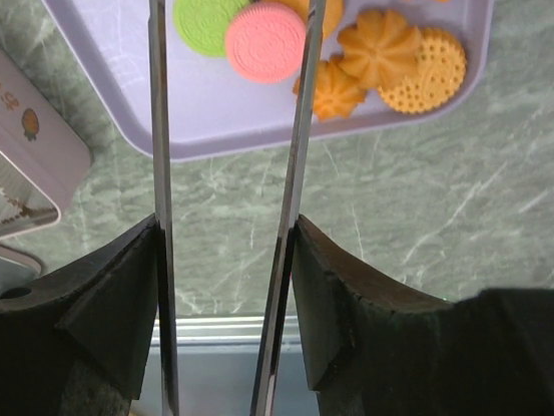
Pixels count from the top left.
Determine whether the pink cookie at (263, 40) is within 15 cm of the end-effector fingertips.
yes
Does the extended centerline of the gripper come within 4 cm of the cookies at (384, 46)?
no
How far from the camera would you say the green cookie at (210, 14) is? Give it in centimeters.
20.6
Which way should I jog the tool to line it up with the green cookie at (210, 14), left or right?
left
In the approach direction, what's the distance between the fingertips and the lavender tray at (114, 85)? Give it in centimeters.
12.0
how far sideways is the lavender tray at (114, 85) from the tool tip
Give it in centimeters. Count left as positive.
+7.6
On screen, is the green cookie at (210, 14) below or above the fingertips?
above
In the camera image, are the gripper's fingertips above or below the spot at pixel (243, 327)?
above
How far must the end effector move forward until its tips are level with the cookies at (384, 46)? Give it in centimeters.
9.6
